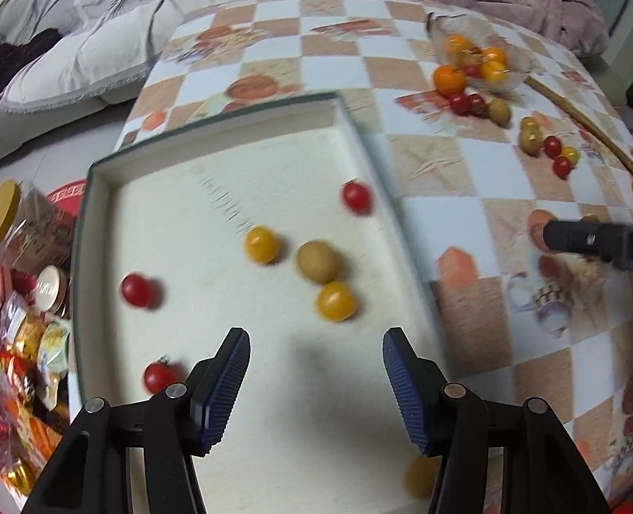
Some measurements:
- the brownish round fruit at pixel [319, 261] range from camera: 15.5 centimeters.
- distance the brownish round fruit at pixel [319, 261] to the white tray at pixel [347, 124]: 10.5 centimeters.
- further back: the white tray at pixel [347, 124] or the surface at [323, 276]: The white tray at pixel [347, 124].
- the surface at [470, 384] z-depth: 15.4 centimeters.
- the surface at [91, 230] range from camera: 17.1 centimeters.
